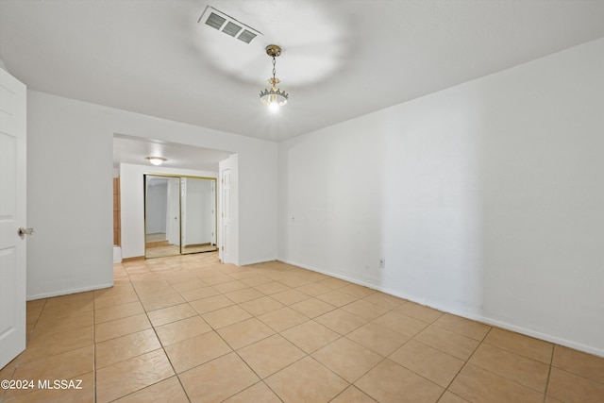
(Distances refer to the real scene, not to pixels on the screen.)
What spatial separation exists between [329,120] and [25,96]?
3544mm

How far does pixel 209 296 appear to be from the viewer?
11.0 feet

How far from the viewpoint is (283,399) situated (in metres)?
1.59

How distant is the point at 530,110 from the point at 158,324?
4.38 meters

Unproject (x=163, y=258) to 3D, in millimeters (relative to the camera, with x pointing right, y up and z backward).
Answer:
(-3528, -1445, -6188)

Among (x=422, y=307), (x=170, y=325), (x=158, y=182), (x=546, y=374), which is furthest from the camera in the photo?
(x=158, y=182)

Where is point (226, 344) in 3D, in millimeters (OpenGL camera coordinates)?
(-681, -1302, -2201)

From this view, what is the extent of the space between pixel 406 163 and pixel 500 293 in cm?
181

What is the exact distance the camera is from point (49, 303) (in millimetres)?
3039

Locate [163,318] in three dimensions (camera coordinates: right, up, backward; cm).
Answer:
(-155, -131, -271)

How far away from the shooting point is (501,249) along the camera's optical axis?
100 inches

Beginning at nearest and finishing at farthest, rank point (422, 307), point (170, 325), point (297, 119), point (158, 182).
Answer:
point (170, 325) < point (422, 307) < point (297, 119) < point (158, 182)

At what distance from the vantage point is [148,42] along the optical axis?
2.15 metres

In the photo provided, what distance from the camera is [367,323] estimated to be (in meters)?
2.63

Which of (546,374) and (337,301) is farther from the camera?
(337,301)

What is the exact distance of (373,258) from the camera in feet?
12.1

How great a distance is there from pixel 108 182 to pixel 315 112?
10.8 feet

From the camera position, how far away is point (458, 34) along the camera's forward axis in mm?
2035

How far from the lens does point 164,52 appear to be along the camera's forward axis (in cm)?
228

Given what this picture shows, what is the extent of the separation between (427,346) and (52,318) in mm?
3892

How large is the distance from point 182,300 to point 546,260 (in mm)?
4099

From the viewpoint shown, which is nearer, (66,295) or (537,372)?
(537,372)

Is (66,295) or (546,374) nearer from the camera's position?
(546,374)
